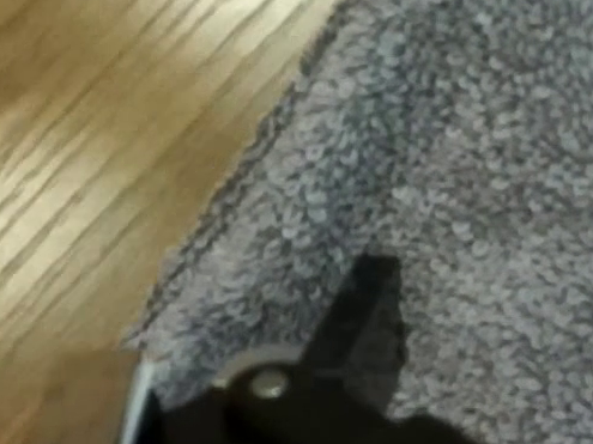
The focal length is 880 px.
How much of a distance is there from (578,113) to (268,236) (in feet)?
0.204

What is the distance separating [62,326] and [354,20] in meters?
0.083

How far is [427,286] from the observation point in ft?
0.543

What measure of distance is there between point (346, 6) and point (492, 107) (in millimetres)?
35

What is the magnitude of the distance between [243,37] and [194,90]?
1.4 centimetres

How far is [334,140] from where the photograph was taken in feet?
0.542

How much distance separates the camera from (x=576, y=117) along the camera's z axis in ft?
0.514

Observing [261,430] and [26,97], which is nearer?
[261,430]

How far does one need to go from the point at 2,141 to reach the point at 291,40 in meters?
0.059

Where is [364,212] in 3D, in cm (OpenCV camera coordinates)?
(1.3, -0.2, 16.7)

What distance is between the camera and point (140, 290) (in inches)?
7.24

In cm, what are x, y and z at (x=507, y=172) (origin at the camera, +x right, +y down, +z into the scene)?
(3.9, -0.9, 16.0)

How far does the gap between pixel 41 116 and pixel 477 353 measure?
0.315 ft

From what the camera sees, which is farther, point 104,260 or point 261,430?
point 104,260

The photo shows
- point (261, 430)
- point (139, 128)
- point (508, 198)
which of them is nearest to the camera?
point (261, 430)

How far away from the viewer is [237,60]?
176 mm

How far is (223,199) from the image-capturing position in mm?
176

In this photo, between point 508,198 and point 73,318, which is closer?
point 508,198

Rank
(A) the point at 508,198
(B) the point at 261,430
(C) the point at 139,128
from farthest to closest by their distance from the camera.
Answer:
(C) the point at 139,128, (A) the point at 508,198, (B) the point at 261,430

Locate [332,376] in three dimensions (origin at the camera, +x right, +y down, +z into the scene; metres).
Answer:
(0.005, 0.020, 0.117)

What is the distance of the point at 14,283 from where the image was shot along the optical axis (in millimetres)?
188

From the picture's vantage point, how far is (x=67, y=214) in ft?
0.607

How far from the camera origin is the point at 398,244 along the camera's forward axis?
6.55 inches
